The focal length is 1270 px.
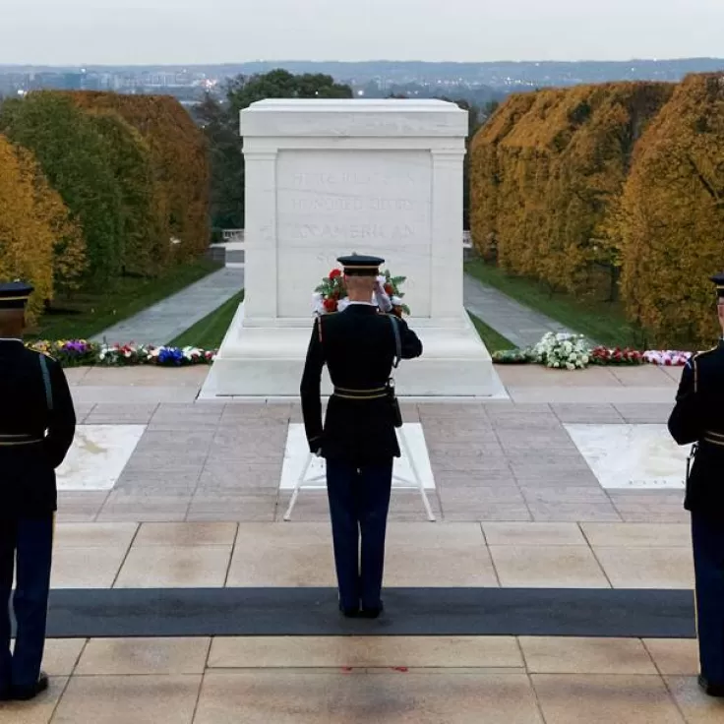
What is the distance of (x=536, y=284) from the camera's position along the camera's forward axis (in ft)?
133

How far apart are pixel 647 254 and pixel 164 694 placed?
2011cm

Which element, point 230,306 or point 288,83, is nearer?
point 230,306

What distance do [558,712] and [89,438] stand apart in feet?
15.2

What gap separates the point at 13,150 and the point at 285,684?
24.1 metres

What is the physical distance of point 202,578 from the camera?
562cm

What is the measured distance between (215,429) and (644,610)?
3.91 meters

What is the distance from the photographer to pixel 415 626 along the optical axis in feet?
16.5

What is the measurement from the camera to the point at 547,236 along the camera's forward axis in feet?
114

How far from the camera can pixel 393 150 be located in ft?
31.0

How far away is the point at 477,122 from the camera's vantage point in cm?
7306

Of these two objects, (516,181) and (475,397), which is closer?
(475,397)

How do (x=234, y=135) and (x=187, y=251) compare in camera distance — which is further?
(x=234, y=135)

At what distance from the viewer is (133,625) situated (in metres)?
5.05

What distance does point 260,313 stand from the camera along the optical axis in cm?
963

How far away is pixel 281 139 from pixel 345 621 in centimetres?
515

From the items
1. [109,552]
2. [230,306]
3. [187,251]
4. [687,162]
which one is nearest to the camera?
[109,552]

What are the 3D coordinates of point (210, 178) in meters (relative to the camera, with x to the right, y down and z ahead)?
(-6.52, -7.87, 54.34)

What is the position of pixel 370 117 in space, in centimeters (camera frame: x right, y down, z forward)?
(6, -181, 938)

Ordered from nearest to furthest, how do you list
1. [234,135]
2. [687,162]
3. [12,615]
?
1. [12,615]
2. [687,162]
3. [234,135]

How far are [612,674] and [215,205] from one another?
59294 mm

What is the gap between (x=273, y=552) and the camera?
19.7 ft

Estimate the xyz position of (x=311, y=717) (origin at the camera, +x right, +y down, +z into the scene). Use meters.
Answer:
(-0.17, 1.20, 4.29)
